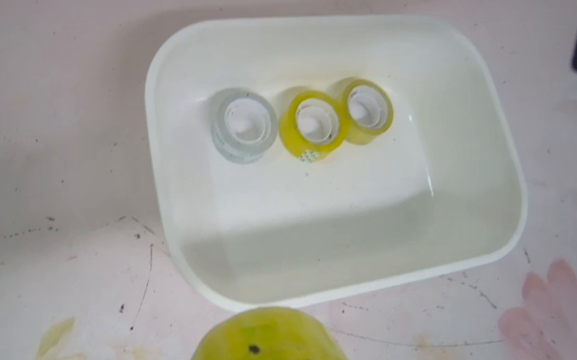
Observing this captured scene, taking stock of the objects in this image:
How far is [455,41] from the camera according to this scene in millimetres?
300

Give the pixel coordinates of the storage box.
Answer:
(366, 277)

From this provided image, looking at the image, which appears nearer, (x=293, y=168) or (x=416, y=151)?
(x=293, y=168)

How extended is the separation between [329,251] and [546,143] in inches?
9.94

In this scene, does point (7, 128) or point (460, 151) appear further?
point (460, 151)

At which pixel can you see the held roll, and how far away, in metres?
(276,346), 0.091 metres

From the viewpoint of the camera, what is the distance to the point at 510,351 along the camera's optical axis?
321 millimetres

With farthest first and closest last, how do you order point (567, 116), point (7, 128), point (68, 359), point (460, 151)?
point (567, 116)
point (460, 151)
point (7, 128)
point (68, 359)

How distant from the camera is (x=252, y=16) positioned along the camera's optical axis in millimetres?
313

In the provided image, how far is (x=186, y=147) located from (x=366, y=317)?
7.05 inches

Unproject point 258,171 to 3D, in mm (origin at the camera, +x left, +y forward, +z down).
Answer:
(25, 275, -5)

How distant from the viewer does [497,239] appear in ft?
0.897

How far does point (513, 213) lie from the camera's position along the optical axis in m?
0.277

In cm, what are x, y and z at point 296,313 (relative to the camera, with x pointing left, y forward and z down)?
(-0.2, 10.5, 3.7)

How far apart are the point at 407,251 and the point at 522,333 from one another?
118 millimetres

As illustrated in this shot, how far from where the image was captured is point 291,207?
27.6 cm

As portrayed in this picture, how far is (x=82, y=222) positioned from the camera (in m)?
0.213

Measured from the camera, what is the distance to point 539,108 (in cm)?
41.2

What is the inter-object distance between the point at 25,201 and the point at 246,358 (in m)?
0.201
